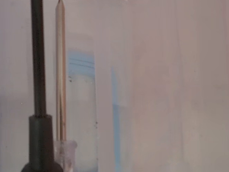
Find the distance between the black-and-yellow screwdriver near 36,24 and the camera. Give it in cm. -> 8.3
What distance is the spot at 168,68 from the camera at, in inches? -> 10.8
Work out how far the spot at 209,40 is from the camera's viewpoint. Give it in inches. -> 11.5
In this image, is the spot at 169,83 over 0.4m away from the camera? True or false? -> False
